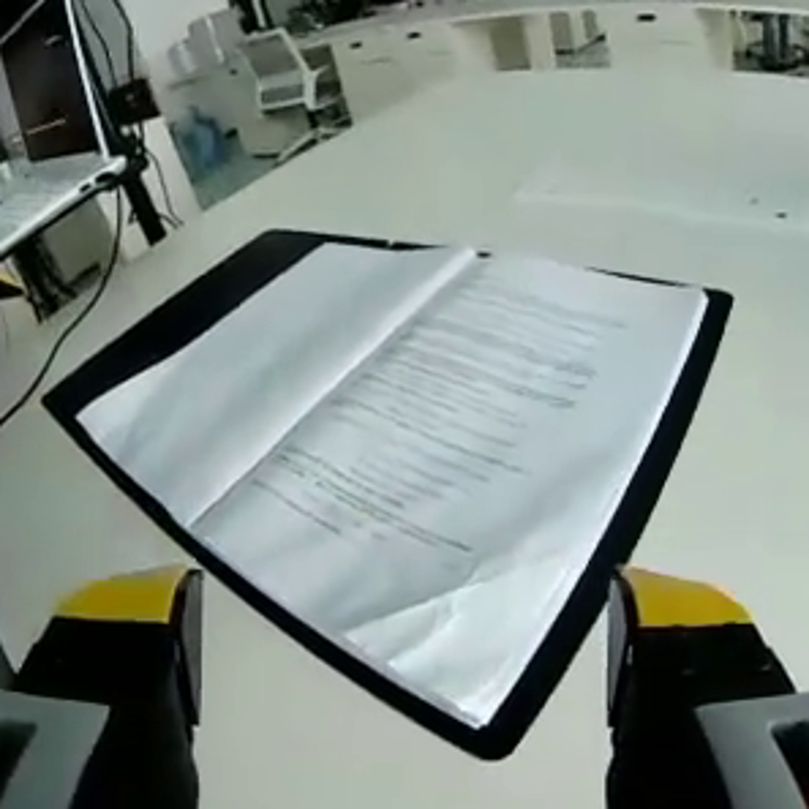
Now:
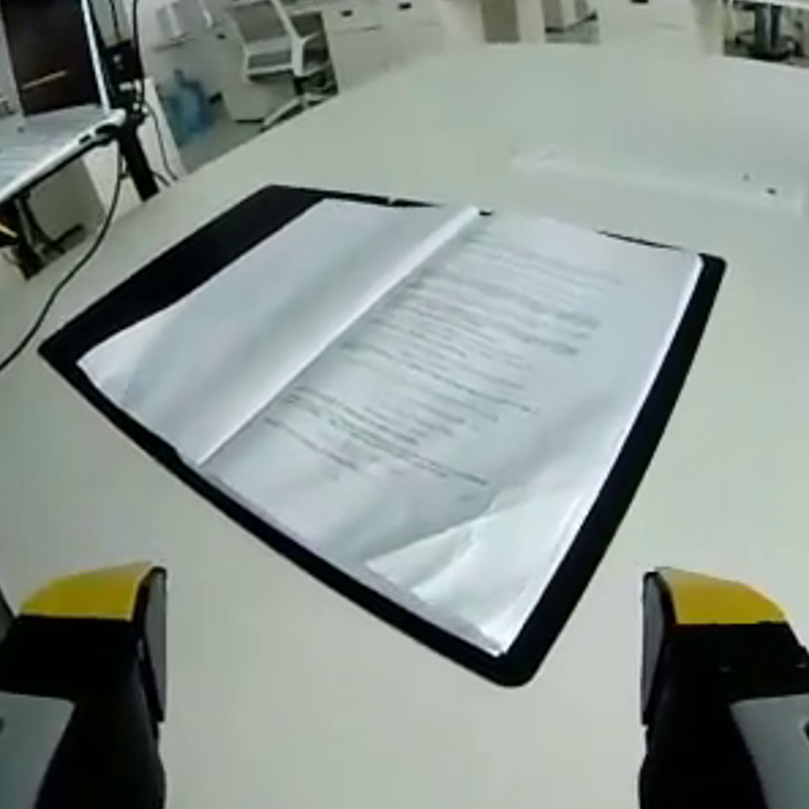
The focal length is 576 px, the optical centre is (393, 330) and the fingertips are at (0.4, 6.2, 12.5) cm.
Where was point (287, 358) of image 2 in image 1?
[278, 414]
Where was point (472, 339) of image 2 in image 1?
[464, 393]
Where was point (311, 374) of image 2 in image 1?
[300, 433]
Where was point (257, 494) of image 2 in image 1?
[244, 557]
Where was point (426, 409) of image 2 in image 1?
[414, 471]
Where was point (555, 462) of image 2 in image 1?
[546, 525]
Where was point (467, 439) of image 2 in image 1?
[455, 502]
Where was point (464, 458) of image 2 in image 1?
[450, 523]
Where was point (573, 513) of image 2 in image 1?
[561, 581]
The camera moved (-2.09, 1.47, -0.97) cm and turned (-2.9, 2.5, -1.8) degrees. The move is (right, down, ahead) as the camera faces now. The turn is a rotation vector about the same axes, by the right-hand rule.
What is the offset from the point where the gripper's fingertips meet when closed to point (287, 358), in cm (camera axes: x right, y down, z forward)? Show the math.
In image 1: (278, 414)
Lens distortion: small
Without the rotation = (278, 414) rotated by (2.9, -2.5, 1.8) degrees = (250, 381)
Disparity in x = 250 - 287 = -37 px
Pixels from centre = 250 - 393 = -143 px
Depth = (focal length * move right - pixels from centre * move ahead) / disparity = (576 * (-2.09) - (-143) * (-0.97)) / (-37) = (-1203.84 - 138.71) / (-37) = -1342.55 / (-37) = 36.3 cm
Right of the camera = (x - centre x) * depth / focal length = (287 - 393) * 36.3 / 576 = -6.7 cm
Down from the camera = (y - centre y) * depth / focal length = (358 - 330) * 36.3 / 576 = 1.8 cm
From the fingertips = (right, down, depth) - fingertips = (-6.7, 1.8, 36.3) - (0.4, 6.2, 12.5) = (-7.1, -4.4, 23.8) cm
Would closing now pinch that exact spot? no
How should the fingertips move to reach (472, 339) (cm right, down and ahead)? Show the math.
In image 1: (464, 393)
Lens distortion: small
Without the rotation = (464, 393) rotated by (2.9, -2.5, 1.8) degrees = (437, 365)
Disparity in x = 437 - 472 = -35 px
Pixels from centre = 437 - 393 = 44 px
Depth = (focal length * move right - pixels from centre * move ahead) / disparity = (576 * (-2.09) - 44 * (-0.97)) / (-35) = (-1203.84 - (-42.68)) / (-35) = -1161.16 / (-35) = 33.2 cm
Right of the camera = (x - centre x) * depth / focal length = (472 - 393) * 33.2 / 576 = 4.6 cm
Down from the camera = (y - centre y) * depth / focal length = (339 - 330) * 33.2 / 576 = 0.5 cm
From the fingertips = (right, down, depth) - fingertips = (4.6, 0.5, 33.2) - (0.4, 6.2, 12.5) = (4.2, -5.7, 20.7) cm
Would closing now pinch that exact spot? no
